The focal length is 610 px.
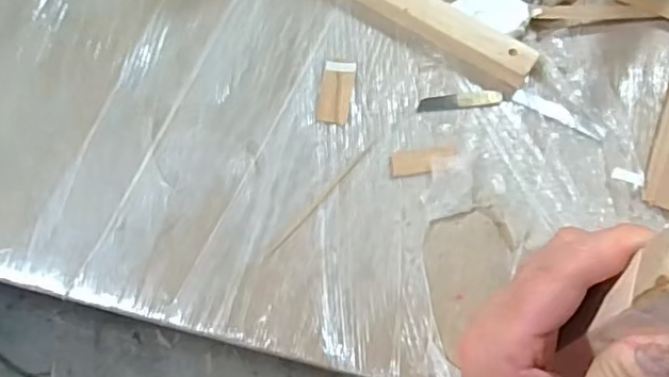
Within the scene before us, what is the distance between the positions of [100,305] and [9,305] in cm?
91.3

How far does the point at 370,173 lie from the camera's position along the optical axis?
63.4 centimetres

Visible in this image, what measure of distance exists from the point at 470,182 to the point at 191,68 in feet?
1.082

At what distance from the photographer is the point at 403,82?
0.678 metres

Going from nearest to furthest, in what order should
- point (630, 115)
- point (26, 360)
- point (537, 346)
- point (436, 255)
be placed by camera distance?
point (537, 346)
point (436, 255)
point (630, 115)
point (26, 360)

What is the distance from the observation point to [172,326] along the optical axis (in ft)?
1.856

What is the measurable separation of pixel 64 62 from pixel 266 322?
373 millimetres

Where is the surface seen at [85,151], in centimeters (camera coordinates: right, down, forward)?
(-25.6, -3.8, 62.8)

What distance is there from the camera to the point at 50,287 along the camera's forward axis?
0.578 metres

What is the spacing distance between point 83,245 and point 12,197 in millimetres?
91

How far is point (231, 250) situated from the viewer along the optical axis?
23.45 inches

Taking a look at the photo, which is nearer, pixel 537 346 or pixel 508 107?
pixel 537 346

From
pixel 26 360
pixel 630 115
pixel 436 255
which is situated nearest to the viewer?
pixel 436 255

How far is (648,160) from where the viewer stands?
641mm

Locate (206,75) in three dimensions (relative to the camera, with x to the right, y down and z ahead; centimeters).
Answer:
(-14.3, -12.6, 67.8)

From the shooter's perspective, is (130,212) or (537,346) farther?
(130,212)

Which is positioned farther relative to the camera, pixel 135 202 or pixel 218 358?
pixel 218 358

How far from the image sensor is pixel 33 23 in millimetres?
692

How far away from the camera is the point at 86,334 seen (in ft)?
4.323

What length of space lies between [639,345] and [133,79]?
1.932ft

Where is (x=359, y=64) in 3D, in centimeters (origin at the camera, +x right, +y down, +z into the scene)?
(2.8, -14.0, 68.7)

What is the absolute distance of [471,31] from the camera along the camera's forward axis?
2.251ft

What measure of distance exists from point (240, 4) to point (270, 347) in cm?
40.2
